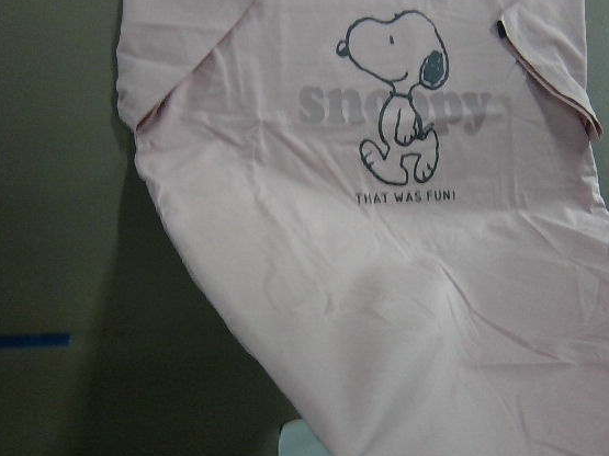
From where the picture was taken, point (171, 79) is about 0.399 metres away.
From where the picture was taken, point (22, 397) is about 0.385 metres away.
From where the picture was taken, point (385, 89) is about 0.452 metres away.
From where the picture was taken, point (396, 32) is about 0.457 metres away.
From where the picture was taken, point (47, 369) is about 0.390 metres away.
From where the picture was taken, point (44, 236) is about 0.403 metres away.
